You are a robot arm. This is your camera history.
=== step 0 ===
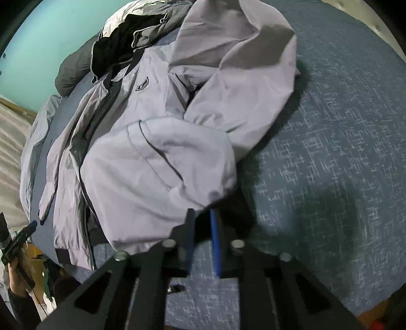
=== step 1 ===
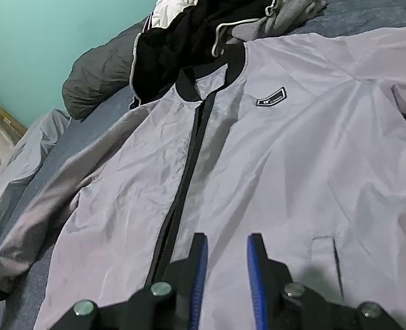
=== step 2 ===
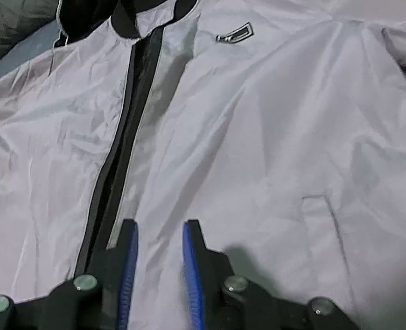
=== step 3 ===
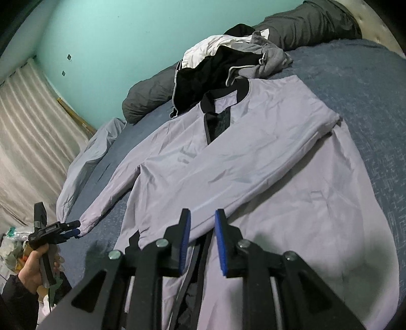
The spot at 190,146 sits 35.9 cm from the camera.
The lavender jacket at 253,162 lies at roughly 21.8 cm from the camera.
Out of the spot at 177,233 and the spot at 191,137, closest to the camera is the spot at 177,233.
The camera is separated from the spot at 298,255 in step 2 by 13.2 cm.
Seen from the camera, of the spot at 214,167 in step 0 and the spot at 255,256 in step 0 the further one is the spot at 214,167 in step 0.
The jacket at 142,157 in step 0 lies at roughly 14.9 cm from the camera.
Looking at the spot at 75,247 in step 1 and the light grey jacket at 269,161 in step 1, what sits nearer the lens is the light grey jacket at 269,161 in step 1.
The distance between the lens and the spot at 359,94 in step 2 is 17.5 cm.
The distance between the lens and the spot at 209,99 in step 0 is 19.3 cm.
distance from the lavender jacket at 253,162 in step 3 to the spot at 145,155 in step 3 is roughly 36.4 cm
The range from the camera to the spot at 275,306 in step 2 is 7.2 cm.
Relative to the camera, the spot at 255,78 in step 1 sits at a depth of 37.9 cm.
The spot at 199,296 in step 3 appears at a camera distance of 13.6 cm.
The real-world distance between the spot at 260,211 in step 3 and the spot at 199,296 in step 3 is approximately 12.7 cm.
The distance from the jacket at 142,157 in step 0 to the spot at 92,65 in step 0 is 66.8 cm.
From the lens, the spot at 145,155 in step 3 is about 47.3 cm away.
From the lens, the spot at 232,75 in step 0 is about 17.1 cm away.
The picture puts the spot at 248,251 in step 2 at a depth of 14.5 cm.
